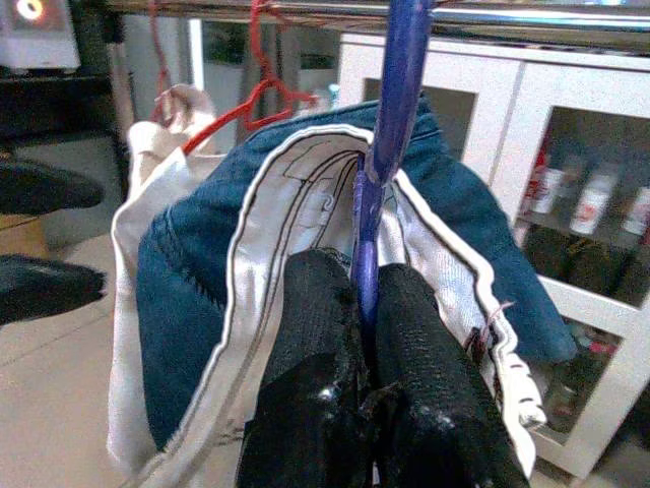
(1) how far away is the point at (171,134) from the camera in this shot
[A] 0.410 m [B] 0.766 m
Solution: A
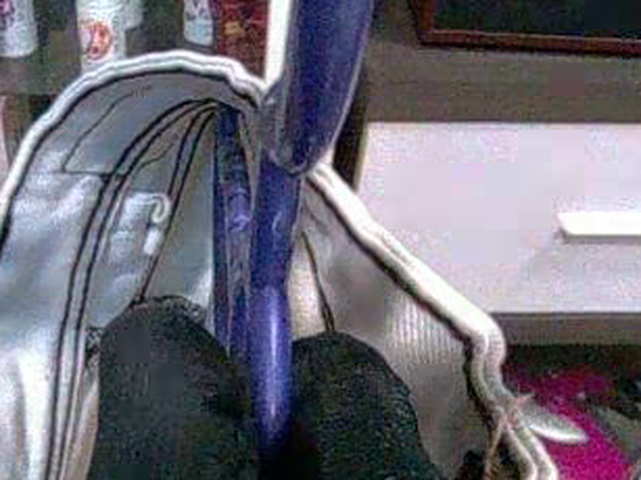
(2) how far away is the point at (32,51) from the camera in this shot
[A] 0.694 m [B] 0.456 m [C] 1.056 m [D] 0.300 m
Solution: A
